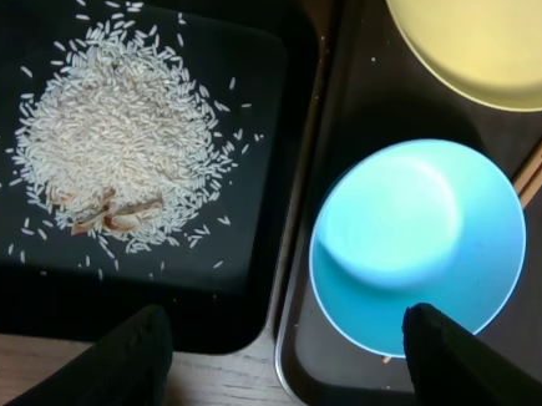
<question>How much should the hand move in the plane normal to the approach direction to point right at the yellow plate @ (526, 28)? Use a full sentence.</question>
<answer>To line the gripper up with the yellow plate @ (526, 28) in its own frame, it should move 14.9 centimeters right and 4.9 centimeters up.</answer>
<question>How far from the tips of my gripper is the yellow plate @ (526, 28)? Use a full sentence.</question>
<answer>The yellow plate @ (526, 28) is located 24.9 centimeters from the end effector's fingertips.</answer>
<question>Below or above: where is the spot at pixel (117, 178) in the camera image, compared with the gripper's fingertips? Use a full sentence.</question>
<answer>In the camera image, the spot at pixel (117, 178) is above the gripper's fingertips.</answer>
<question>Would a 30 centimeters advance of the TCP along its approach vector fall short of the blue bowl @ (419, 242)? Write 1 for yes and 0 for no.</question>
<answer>0</answer>
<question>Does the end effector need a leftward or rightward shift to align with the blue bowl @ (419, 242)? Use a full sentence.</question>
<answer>To bring the tool in line with the blue bowl @ (419, 242), nudge it right.</answer>
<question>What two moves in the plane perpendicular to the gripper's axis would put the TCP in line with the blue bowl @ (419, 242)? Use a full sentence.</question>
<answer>The sideways and vertical offset from the gripper's axis to the blue bowl @ (419, 242) is 8.7 centimeters right and 7.7 centimeters down.</answer>
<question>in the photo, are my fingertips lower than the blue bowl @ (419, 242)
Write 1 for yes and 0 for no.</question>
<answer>1.</answer>
